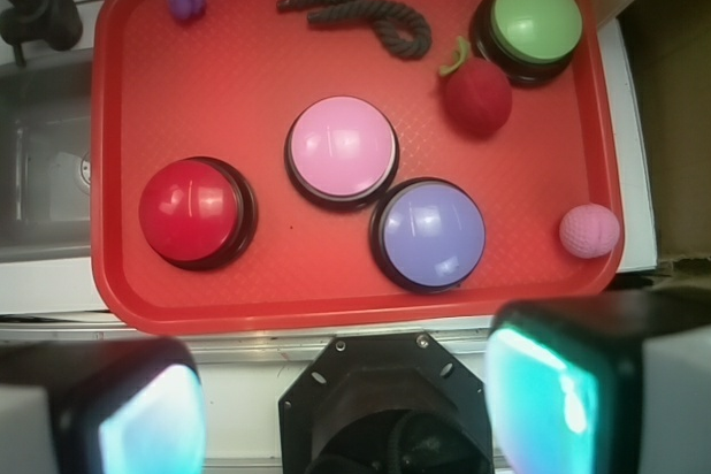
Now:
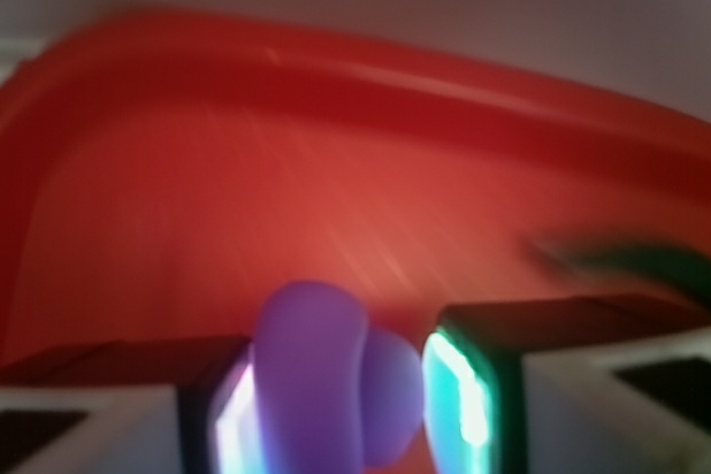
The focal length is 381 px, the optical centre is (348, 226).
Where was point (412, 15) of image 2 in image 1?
out of view
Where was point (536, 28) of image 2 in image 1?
out of view
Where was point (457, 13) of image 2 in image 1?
out of view
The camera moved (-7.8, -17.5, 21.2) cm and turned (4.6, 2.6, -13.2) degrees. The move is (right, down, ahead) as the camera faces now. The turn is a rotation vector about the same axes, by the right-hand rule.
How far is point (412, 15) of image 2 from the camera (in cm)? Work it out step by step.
In image 1: out of view, so can't triangulate
Depth by eye ≈ 11.2 cm
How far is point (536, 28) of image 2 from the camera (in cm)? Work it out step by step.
In image 1: out of view, so can't triangulate
Depth by eye ≈ 11.5 cm
